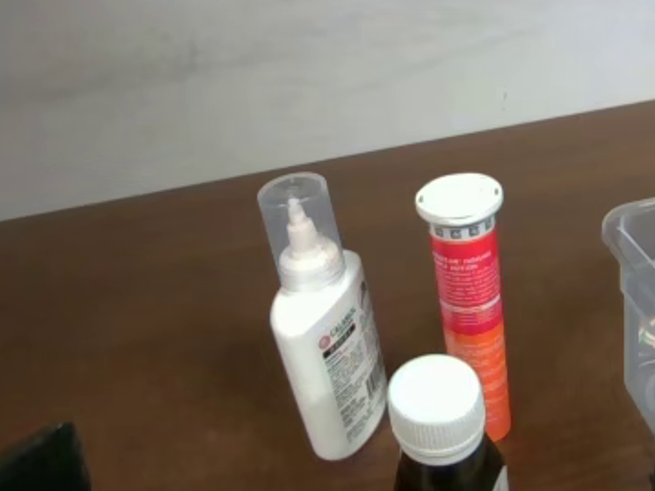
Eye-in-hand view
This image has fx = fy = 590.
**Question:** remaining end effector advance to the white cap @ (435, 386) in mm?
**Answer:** The forward offset of the white cap @ (435, 386) from the gripper's fingertips along the gripper's axis is 75 millimeters.

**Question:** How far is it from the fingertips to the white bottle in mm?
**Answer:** Measured from the fingertips, the white bottle is 160 millimeters away.

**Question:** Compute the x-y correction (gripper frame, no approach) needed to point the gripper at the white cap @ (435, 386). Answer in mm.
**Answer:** To line the gripper up with the white cap @ (435, 386) in its own frame, it should move 18 millimeters right and 49 millimeters down.

